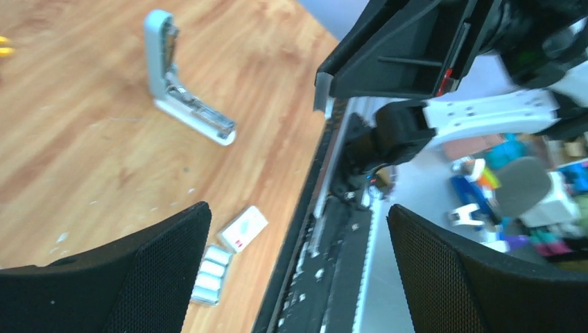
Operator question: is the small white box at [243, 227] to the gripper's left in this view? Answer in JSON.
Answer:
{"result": true}
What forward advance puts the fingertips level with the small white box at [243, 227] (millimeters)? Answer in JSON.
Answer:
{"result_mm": 92}
